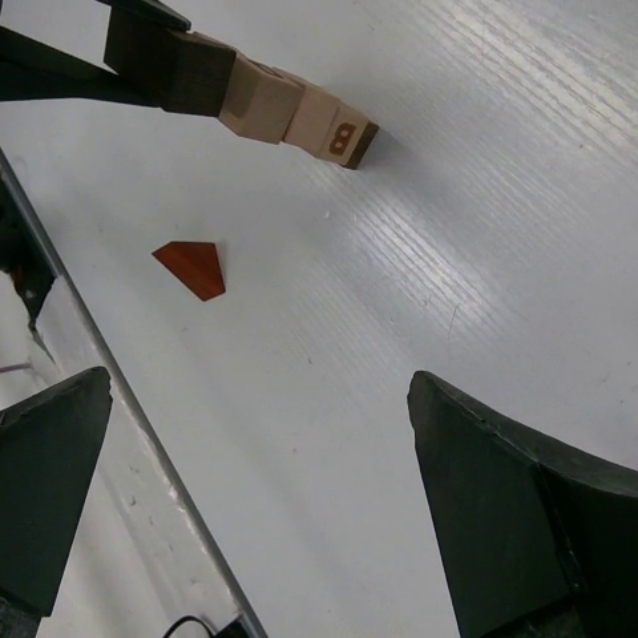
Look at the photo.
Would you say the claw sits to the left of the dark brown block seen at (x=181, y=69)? No.
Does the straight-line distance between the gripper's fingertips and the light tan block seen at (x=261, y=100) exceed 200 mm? No.
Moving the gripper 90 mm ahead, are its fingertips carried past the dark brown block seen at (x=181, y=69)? No.
